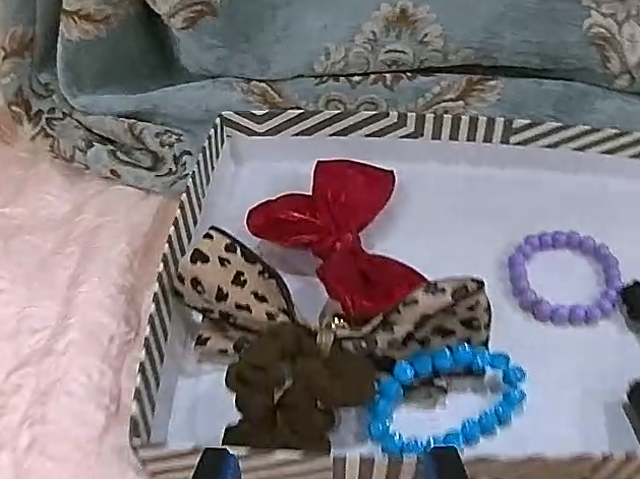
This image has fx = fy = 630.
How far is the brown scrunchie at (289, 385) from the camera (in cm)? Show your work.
Actual size ≈ 6.0 cm
Edge pixels: (226, 381), (372, 394)
Size in the image = √((372 − 226)² + (394 − 381)²) = 147 px
Depth = focal length × actual size ÷ size in the image = 630 × 6.0 ÷ 147 = 25.7 cm
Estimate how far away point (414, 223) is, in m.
0.347
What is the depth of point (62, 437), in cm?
24.1
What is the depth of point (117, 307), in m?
0.296
